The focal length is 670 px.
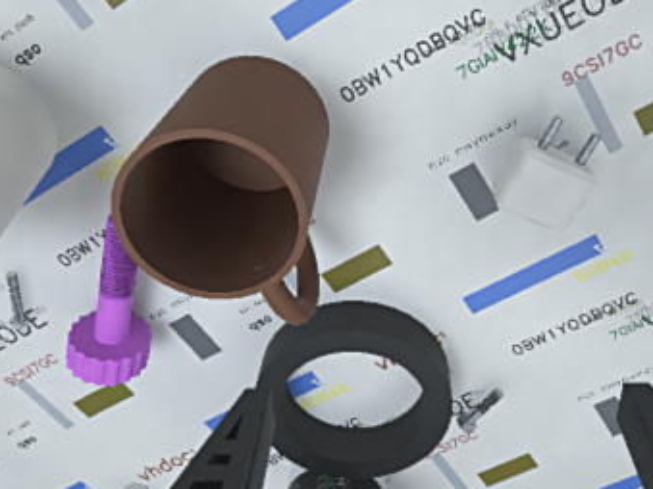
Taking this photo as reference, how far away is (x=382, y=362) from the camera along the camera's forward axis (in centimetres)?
36.6

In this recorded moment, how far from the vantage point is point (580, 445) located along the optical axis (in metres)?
0.387

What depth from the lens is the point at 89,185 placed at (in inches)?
12.73

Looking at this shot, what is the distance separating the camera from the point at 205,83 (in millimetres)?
257

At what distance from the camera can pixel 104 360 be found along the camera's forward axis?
329 millimetres

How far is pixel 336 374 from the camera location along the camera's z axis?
1.223ft
